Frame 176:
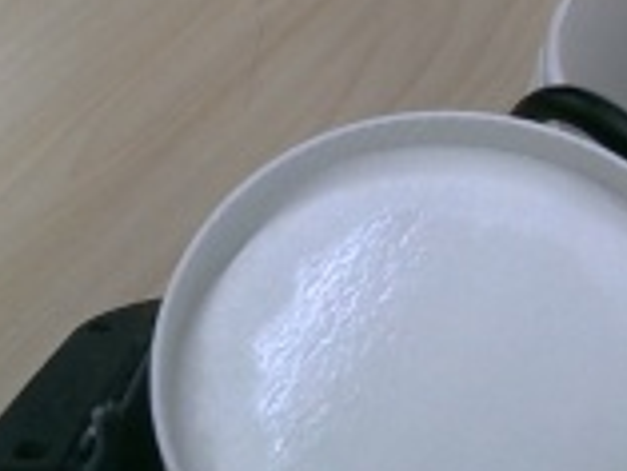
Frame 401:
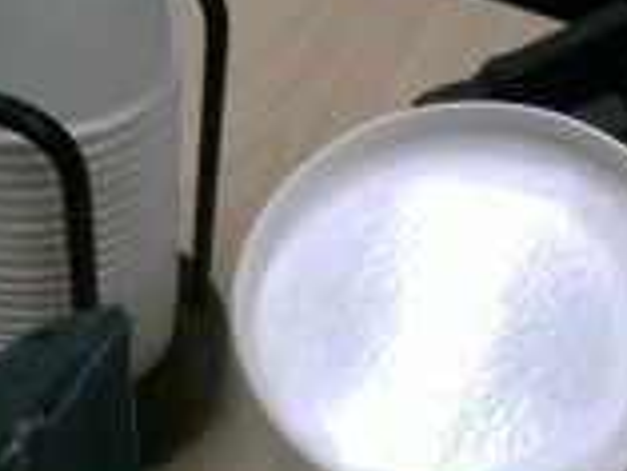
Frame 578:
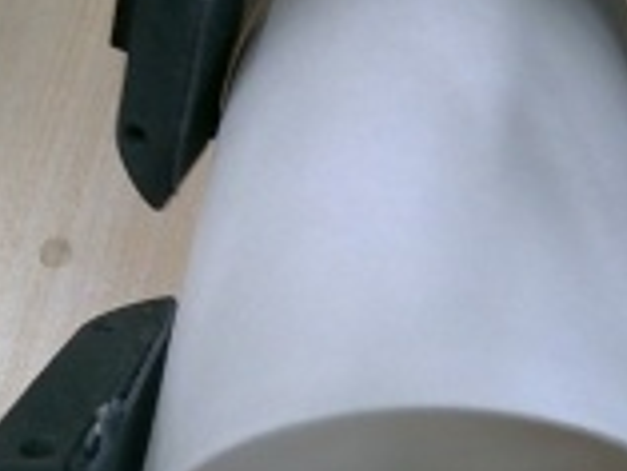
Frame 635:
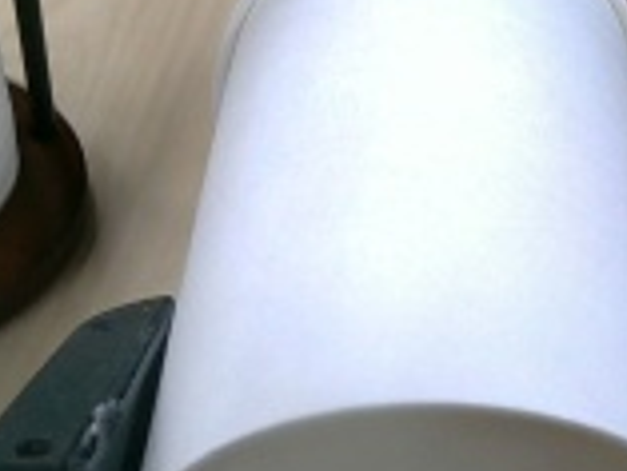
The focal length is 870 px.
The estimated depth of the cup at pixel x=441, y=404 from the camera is 5.9 cm.
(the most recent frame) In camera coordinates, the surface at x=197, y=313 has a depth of 7.7 cm.
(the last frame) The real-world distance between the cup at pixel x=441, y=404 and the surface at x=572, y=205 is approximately 2.5 cm.
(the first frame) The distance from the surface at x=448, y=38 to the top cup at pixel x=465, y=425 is 26.7 cm.
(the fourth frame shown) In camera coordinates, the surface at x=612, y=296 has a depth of 6.9 cm.
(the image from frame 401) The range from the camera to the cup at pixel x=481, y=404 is 9.1 cm.
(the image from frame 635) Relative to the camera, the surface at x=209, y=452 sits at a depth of 6.3 cm.
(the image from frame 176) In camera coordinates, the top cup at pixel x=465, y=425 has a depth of 7.4 cm.
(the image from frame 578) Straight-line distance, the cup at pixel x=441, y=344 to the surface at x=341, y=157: 2.3 cm.
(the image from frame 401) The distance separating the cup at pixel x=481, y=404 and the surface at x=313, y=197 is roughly 3.4 cm.
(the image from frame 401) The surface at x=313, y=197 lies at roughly 10.9 cm from the camera.
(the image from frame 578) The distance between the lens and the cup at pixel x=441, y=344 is 6.2 cm.
